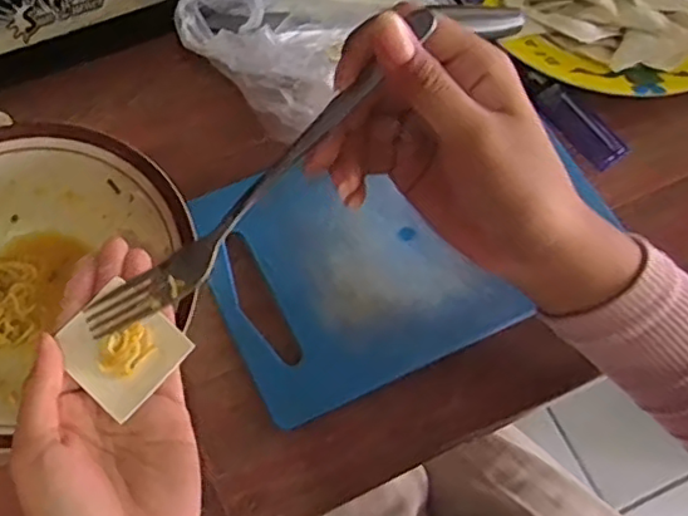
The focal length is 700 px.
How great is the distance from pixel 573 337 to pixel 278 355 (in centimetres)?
15.1

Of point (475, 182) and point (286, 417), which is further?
point (286, 417)

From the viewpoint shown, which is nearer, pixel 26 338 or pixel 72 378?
pixel 72 378

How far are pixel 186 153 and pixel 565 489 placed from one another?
0.35 meters

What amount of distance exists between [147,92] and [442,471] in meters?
0.33

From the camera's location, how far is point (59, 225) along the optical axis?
39.2 cm

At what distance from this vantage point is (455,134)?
271 millimetres

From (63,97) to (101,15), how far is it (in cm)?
6.5

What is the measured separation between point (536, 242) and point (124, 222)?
0.22 meters

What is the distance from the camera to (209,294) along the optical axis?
0.40m

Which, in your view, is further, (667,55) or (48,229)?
(667,55)

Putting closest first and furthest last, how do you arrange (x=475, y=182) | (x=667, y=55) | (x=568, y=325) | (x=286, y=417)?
(x=475, y=182), (x=568, y=325), (x=286, y=417), (x=667, y=55)

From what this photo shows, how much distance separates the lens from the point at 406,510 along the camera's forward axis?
0.48 meters

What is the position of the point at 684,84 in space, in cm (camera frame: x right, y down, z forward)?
(21.9, -11.4, 50.1)

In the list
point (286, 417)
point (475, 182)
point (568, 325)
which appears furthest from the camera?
point (286, 417)

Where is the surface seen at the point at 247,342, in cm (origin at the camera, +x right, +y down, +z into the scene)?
(-5.5, 4.8, 39.4)

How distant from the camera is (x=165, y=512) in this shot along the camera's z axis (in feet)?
0.88

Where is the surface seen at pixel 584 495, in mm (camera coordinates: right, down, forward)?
(162, 164, 523)

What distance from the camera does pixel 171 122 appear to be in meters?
0.44

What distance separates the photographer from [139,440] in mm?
286

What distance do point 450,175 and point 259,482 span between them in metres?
0.20

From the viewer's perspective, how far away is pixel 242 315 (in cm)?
39.8

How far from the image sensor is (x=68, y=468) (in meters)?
0.25
